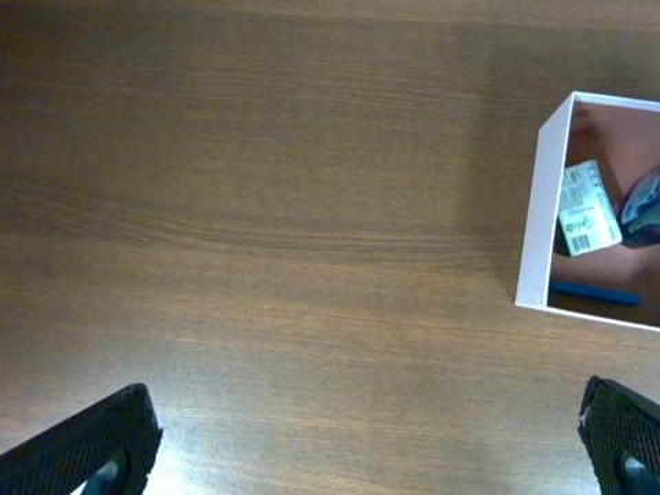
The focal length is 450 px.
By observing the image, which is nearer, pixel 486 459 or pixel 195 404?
pixel 486 459

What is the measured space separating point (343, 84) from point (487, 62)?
6.31 inches

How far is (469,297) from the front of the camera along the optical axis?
1.473 ft

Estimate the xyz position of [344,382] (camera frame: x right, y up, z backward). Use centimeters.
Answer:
(1.6, -13.9, -46.0)

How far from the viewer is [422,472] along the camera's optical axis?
1.439ft

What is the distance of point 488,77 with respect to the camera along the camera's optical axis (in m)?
0.470

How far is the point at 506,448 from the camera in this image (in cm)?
42.8

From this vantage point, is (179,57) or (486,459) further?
(179,57)

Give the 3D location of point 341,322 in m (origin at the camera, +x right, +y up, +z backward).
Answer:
(0.013, -0.078, -0.467)

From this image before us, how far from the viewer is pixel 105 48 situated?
1.795 ft

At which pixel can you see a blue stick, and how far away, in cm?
(594,292), 42.0 cm

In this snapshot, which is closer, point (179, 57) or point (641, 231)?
point (641, 231)

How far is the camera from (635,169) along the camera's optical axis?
0.433m

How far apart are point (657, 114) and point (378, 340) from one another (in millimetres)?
331

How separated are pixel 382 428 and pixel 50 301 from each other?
38.8 centimetres

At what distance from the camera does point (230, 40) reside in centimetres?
52.3

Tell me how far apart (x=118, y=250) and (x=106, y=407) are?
472 mm

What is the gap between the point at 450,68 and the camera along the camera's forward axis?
478 mm
